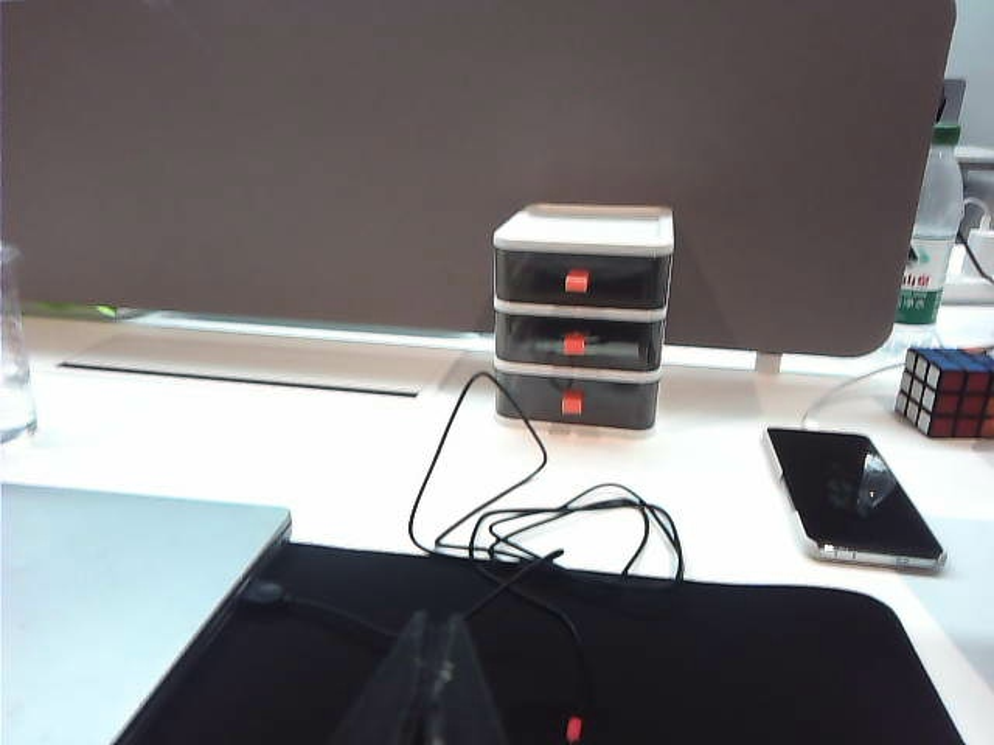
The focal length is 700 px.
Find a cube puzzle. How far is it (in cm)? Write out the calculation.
Location: (948, 393)
Edges: (943, 437), (947, 349)
Size in the image = √((947 - 943)² + (437 - 349)²) = 88 px
True size ≈ 7.2 cm
Depth = focal length · true size / size in the image = 700 · 7.2 / 88 = 57.3 cm
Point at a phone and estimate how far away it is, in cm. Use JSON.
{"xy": [853, 491], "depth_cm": 47.2}
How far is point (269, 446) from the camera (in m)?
0.55
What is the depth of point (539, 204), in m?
0.67
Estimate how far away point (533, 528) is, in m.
0.45
